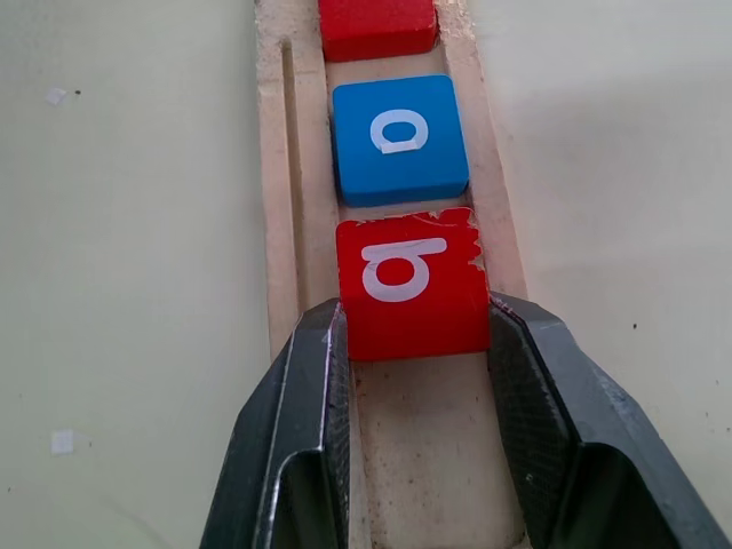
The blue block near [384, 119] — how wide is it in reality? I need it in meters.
Probably around 0.031 meters.
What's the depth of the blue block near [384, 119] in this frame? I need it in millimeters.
That's 113 millimeters.
